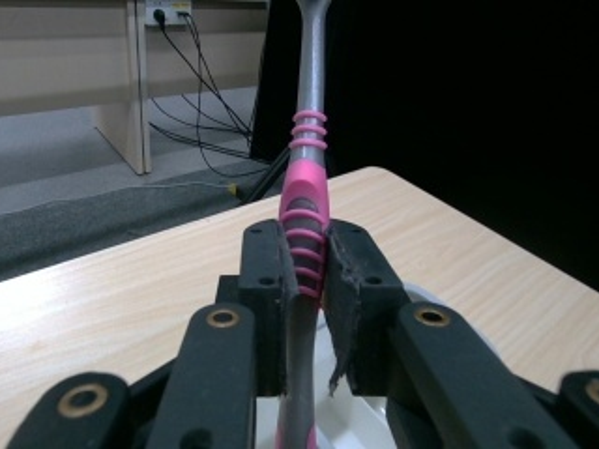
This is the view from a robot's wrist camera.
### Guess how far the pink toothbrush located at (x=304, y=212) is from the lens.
about 4in

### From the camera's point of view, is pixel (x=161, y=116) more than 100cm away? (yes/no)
yes

